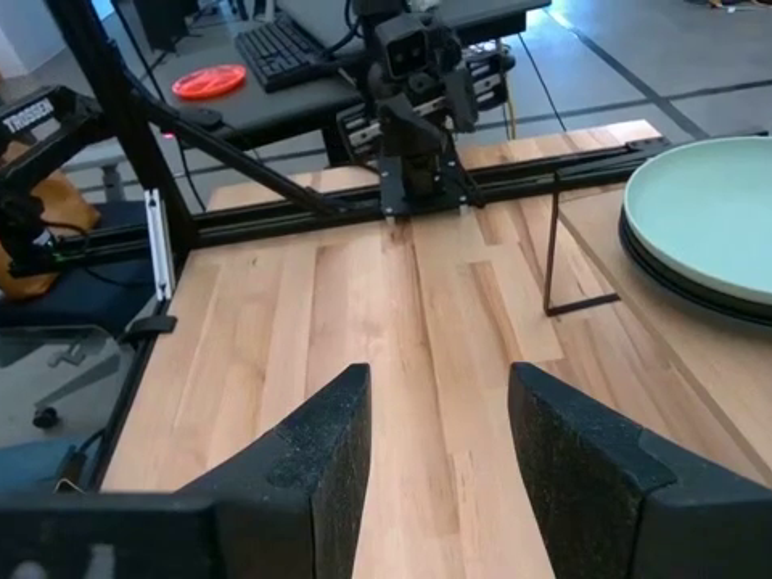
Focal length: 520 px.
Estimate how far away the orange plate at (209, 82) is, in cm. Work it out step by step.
True size ≈ 16.1 cm
Edge pixels: (172, 91), (245, 75)
Size in the image = √((245 - 172)² + (91 - 75)²) = 75 px
Distance from the camera = focal length × true size / size in the image = 520 × 16.1 / 75 = 111.6 cm
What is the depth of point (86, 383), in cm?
173.6
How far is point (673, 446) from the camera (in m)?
0.069
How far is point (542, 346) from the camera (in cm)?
55.0
